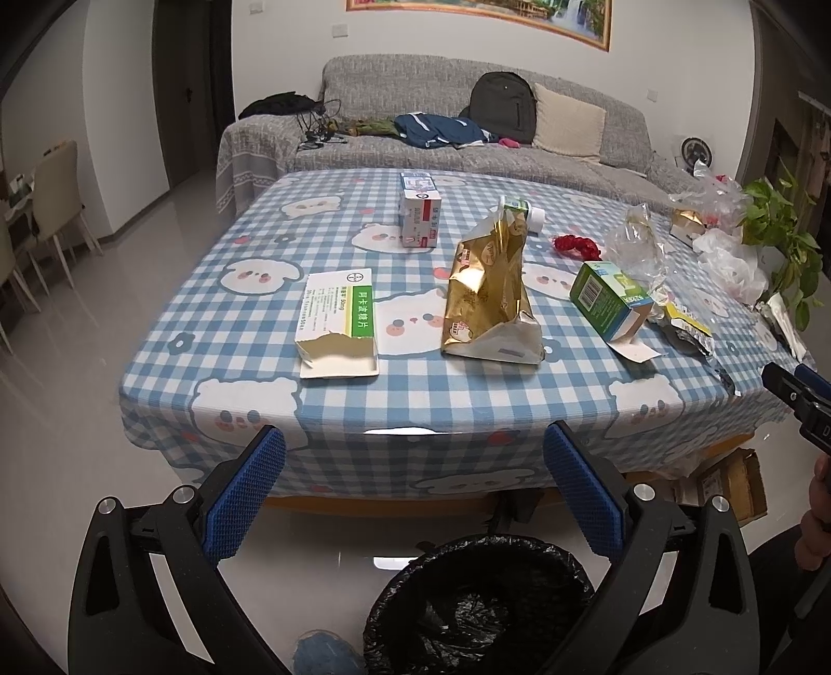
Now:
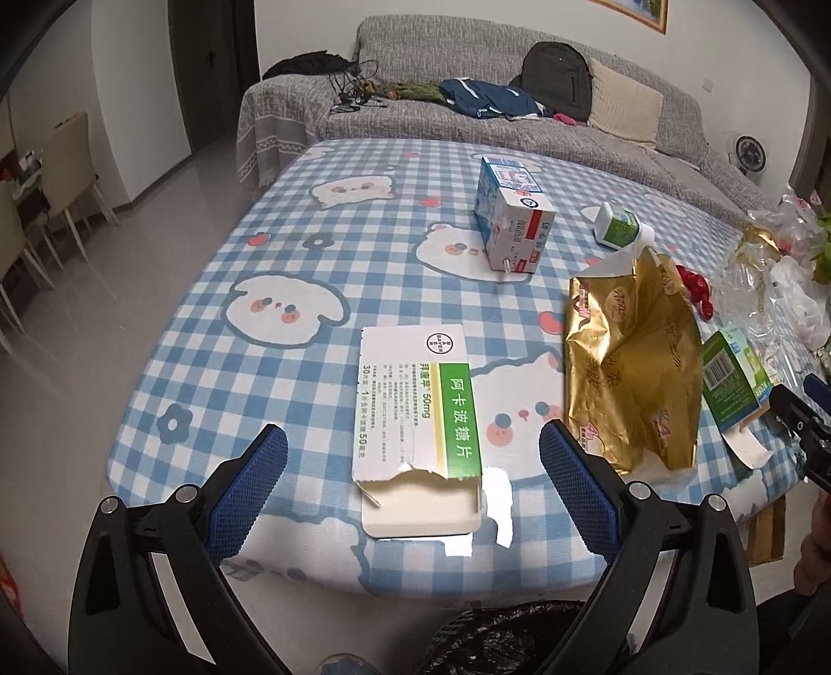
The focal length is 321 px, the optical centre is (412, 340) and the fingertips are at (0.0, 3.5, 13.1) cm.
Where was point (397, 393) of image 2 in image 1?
[326, 300]
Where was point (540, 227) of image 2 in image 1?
[432, 211]
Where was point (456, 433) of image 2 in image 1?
[358, 316]
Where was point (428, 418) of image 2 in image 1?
[342, 310]
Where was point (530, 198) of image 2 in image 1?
[424, 193]
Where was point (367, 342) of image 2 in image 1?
[311, 280]
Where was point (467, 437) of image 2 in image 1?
[365, 318]
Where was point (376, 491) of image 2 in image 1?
[311, 357]
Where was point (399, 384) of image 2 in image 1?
[327, 296]
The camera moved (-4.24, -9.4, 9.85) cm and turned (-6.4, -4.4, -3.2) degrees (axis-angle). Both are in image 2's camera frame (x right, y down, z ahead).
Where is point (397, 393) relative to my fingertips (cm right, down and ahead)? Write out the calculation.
Same point in image 1: (326, 300)
Lens distortion: small
Corrected for the turn = (326, 300) rotated by (6.4, 4.4, 3.2) degrees = (354, 260)
Disparity in y = 260 - 393 = -133 px
Pixels from centre = 260 - 340 = -80 px
Depth = (focal length * move down - pixels from centre * move ahead) / disparity = (321 * (-9.4) - (-80) * 9.85) / (-133) = (-3017.4 - (-788)) / (-133) = -2229.4 / (-133) = 16.8 cm
Right of the camera = (x - centre x) * depth / focal length = (397 - 412) * 16.8 / 321 = -0.8 cm
Down from the camera = (y - centre y) * depth / focal length = (393 - 340) * 16.8 / 321 = 2.8 cm
Offset = (right, down, depth) - fingertips = (-0.8, 2.8, 16.8) - (0.0, 3.5, 13.1) = (-0.8, -0.7, 3.7) cm
Between the fingers? no
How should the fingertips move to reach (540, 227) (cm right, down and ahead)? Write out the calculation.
Same point in image 1: (432, 211)
Lens distortion: too large to triangulate
Depth ~ 22.4 cm
Right of the camera ~ 9.9 cm
Down from the camera ~ -8.8 cm
Offset = (right, down, depth) - fingertips = (9.9, -8.8, 22.4) - (0.0, 3.5, 13.1) = (9.9, -12.3, 9.3) cm
Between the fingers? no
